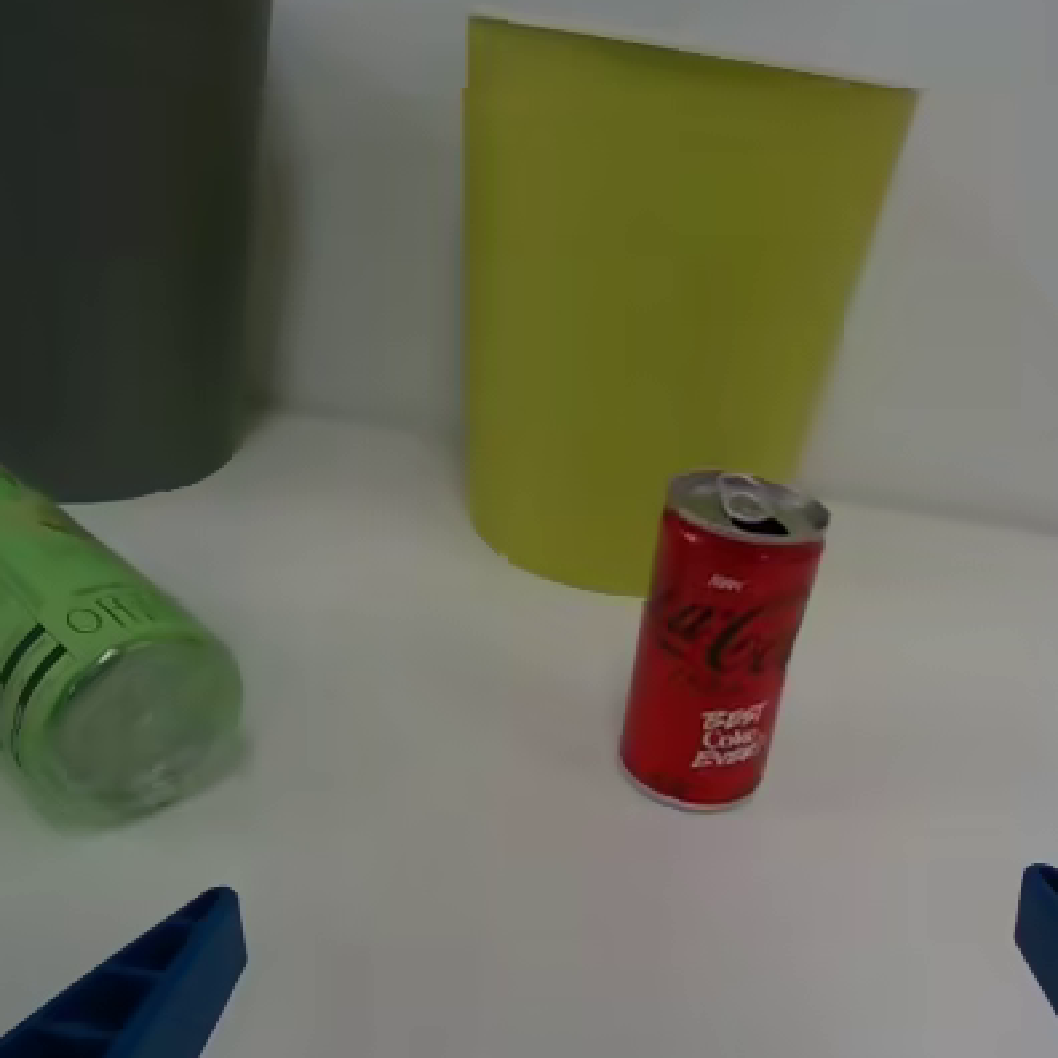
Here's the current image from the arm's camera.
1. Need depth of the gray bin at <121, 215> from the camera.
43.1 cm
2. Farther one, the green-label bottle or the red can?
the red can
3. Tell me how wide the light green bin at <671, 295> is.
16.9 cm
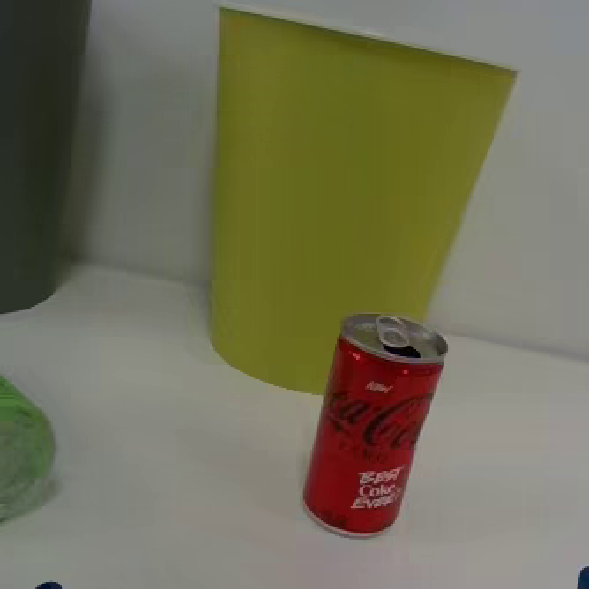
4. Need depth of the red can from the camera.
32.2 cm
5. Tell me how wide the red can is.
5.0 cm
